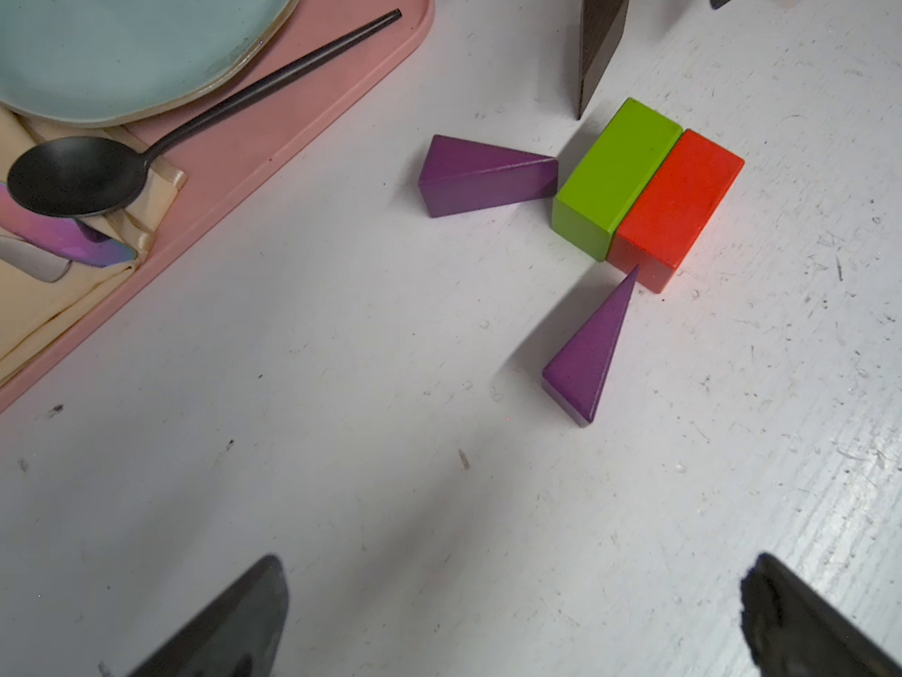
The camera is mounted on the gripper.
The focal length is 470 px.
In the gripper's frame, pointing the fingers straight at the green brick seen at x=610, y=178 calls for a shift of 0.042 m to the right and 0.044 m up.
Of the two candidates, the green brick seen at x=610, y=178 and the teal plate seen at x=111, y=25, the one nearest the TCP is the green brick.
